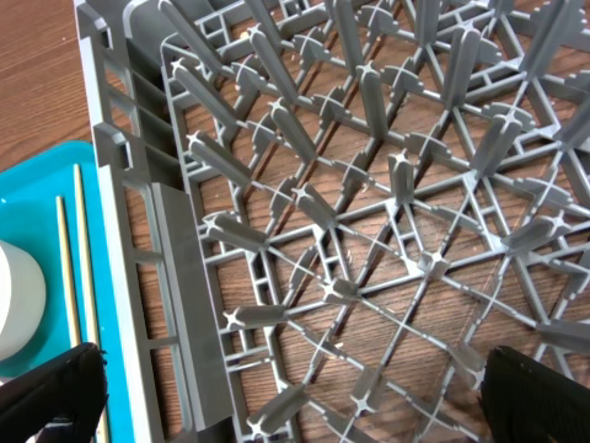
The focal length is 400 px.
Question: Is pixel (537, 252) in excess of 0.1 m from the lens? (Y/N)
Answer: Y

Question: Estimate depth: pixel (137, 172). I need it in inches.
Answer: 10.5 in

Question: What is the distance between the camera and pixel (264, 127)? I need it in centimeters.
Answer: 29.4 cm

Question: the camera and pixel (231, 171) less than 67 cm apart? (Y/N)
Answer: Y

